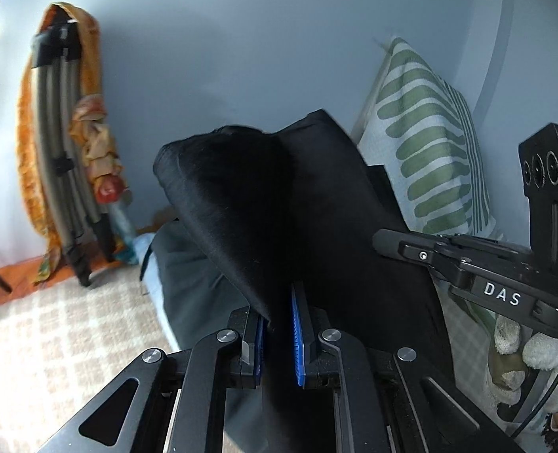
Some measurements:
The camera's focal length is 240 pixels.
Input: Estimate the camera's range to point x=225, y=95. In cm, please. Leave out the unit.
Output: 27.0
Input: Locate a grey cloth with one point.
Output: x=193, y=279
